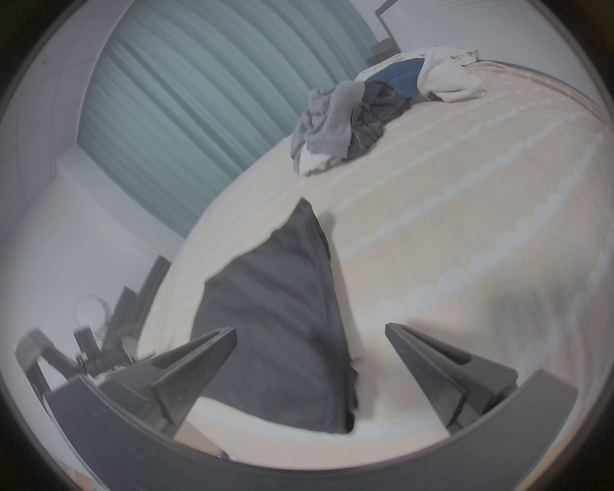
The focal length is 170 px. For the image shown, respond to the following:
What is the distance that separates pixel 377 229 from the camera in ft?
0.54

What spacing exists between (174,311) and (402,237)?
0.64 m

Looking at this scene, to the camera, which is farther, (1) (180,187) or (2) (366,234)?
(1) (180,187)

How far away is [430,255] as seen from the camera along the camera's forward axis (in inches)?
4.59

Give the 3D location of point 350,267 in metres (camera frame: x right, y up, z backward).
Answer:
(0.044, -0.021, -0.161)

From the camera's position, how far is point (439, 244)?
0.382ft

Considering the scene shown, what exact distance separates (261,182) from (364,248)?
55.4 cm

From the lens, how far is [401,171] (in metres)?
0.19

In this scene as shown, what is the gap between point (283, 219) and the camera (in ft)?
1.00

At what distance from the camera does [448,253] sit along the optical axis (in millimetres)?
108

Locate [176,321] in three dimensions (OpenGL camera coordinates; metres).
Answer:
(-0.382, -0.219, -0.383)

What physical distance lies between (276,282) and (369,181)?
185 millimetres

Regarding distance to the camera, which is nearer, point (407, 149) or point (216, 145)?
point (407, 149)

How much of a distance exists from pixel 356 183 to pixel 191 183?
6.882ft

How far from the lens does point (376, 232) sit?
0.541 feet

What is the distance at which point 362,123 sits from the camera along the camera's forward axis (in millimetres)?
270

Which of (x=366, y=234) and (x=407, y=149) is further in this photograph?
(x=407, y=149)

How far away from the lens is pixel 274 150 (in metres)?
0.97

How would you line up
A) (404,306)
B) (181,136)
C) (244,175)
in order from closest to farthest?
(404,306) → (244,175) → (181,136)

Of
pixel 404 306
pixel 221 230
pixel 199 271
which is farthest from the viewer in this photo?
pixel 221 230

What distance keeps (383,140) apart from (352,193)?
5.86 inches

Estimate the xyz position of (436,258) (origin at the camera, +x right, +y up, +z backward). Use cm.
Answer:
(10.4, -1.0, -11.2)

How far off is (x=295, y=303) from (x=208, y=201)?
84.83 inches
